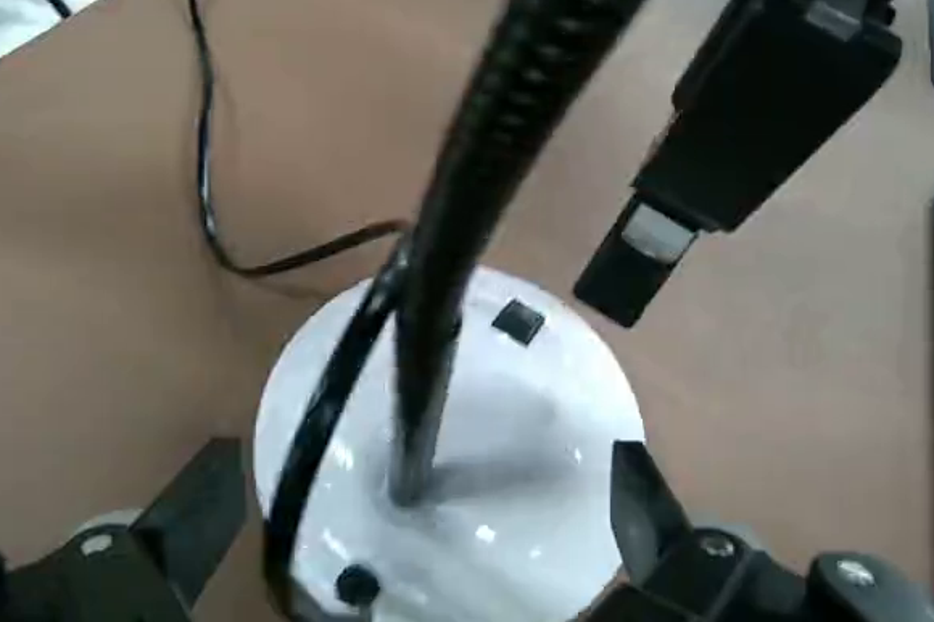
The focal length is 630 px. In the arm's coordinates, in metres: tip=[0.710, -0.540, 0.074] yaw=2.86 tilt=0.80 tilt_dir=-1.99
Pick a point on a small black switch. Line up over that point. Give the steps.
Small black switch: pixel (517, 319)
Going straight down, the gripper lands at: (431, 450)
Error right in the image: about 0.037 m
Error up in the image: about 0.077 m
Image right, in the arm's axes = (cos(yaw), sin(yaw)) = (cos(2.86), sin(2.86)) = (-0.961, 0.278)
Image up, in the arm's axes = (-sin(yaw), cos(yaw)) = (-0.278, -0.961)
Move = error right * image right + error up * image up = 0.037 * (-0.961, 0.278) + 0.077 * (-0.278, -0.961) = (-0.057, -0.064) m
Target = tip + move = (0.710, -0.540) + (-0.057, -0.064) = (0.653, -0.604) m
Length of the move = sqrt((-0.057)^2 + (-0.064)^2) = 0.086 m
Lined up before moving (within 0.02 m)? 0.086 >= 0.02, so no
